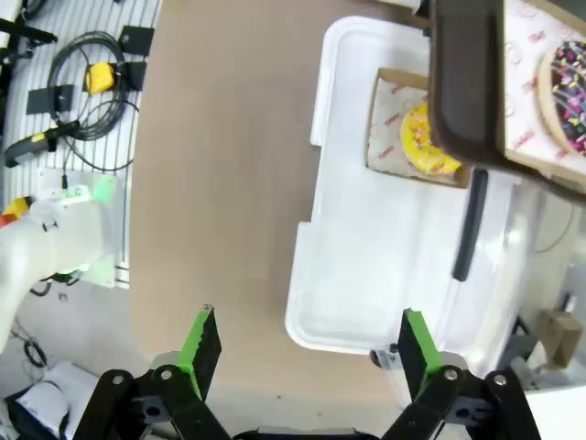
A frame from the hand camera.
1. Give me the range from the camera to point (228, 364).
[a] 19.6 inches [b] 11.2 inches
a
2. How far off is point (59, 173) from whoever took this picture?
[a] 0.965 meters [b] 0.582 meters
b
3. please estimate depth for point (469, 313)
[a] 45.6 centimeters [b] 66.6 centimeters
a
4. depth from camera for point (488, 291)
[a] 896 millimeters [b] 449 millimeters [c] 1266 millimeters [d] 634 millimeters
b
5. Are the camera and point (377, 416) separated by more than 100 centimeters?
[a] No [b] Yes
b
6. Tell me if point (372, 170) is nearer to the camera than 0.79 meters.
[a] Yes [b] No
a
